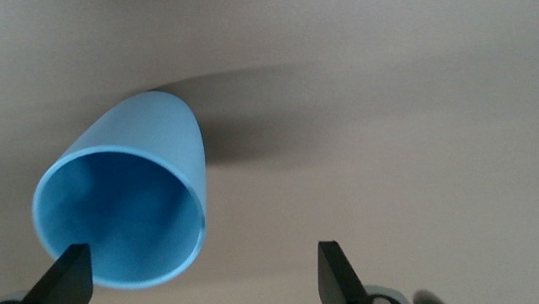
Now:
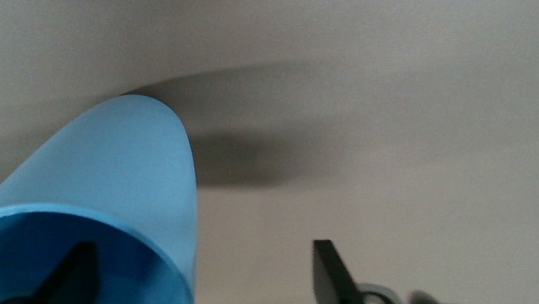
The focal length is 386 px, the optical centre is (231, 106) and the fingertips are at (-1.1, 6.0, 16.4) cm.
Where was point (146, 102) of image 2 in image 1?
[164, 96]
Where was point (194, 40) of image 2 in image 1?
[203, 48]
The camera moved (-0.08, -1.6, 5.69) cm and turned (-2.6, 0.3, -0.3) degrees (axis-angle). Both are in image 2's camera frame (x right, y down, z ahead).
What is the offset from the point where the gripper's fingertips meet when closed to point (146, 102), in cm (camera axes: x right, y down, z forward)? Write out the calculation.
Match in image 1: (164, 96)
Lens distortion: small
Without the rotation = (164, 96) rotated by (2.6, -0.3, 0.3) degrees = (162, 78)
Shift in y = 78 - 102 = -24 px
Pixels from centre = 78 - 106 = -28 px
Depth = (focal length × move down - pixels from centre × move ahead) / shift = (386 × (-1.6) - (-28) × 5.69) / (-24) = (-617.6 - (-159.32)) / (-24) = -458.28 / (-24) = 19.1 cm
Right of the camera = (x - centre x) × depth / focal length = (146 - 231) × 19.1 / 386 = -4.2 cm
Down from the camera = (y - centre y) × depth / focal length = (102 - 106) × 19.1 / 386 = -0.2 cm
Offset = (right, down, depth) - fingertips = (-4.2, -0.2, 19.1) - (-1.1, 6.0, 16.4) = (-3.1, -6.2, 2.7) cm
Between the fingers? no
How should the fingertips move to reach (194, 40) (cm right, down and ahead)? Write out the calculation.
Match in image 1: (203, 48)
Lens distortion: small
Without the rotation = (203, 48) rotated by (2.6, -0.3, 0.3) degrees = (201, 30)
Shift in y = 30 - 40 = -10 px
Pixels from centre = 30 - 106 = -76 px
Depth = (focal length × move down - pixels from centre × move ahead) / shift = (386 × (-1.6) - (-76) × 5.69) / (-10) = (-617.6 - (-432.44)) / (-10) = -185.16 / (-10) = 18.5 cm
Right of the camera = (x - centre x) × depth / focal length = (194 - 231) × 18.5 / 386 = -1.8 cm
Down from the camera = (y - centre y) × depth / focal length = (40 - 106) × 18.5 / 386 = -3.2 cm
Offset = (right, down, depth) - fingertips = (-1.8, -3.2, 18.5) - (-1.1, 6.0, 16.4) = (-0.7, -9.2, 2.1) cm
Between the fingers? no
